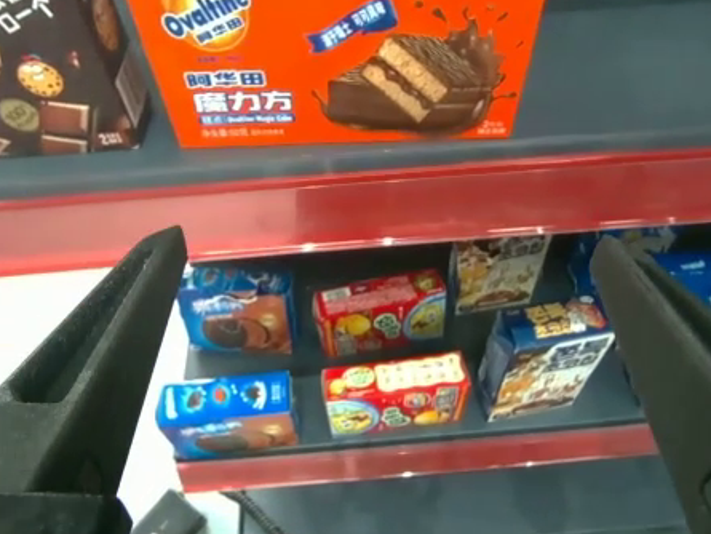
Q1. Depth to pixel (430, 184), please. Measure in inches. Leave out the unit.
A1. 9.9

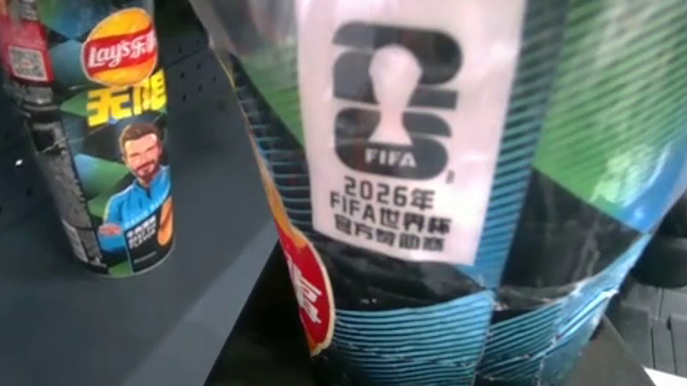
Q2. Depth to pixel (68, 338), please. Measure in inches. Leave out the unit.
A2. 11.1

